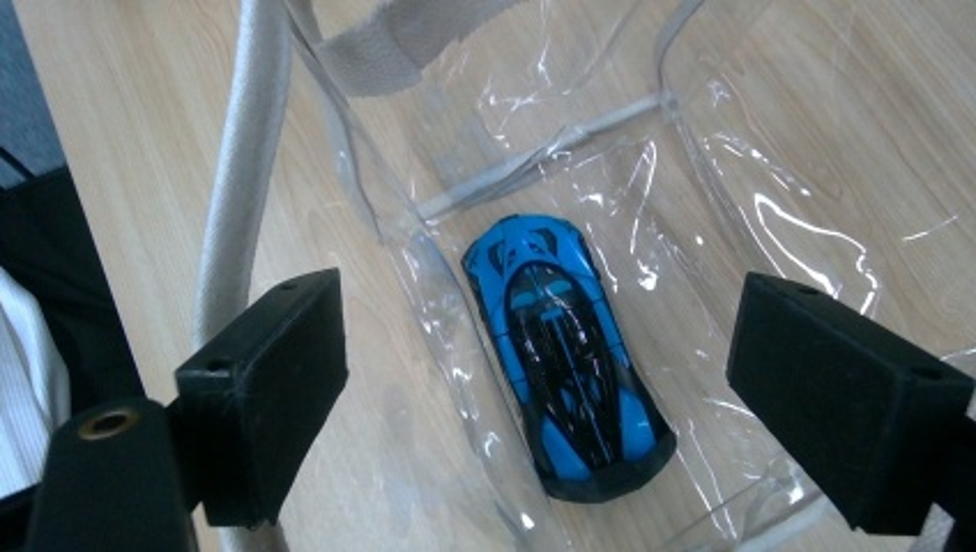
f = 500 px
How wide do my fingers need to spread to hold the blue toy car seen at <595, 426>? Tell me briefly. Looks like 6.2 cm.
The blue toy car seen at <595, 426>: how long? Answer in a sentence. I'd guess 15.0 cm.
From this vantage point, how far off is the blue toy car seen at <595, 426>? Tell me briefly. 24.1 cm.
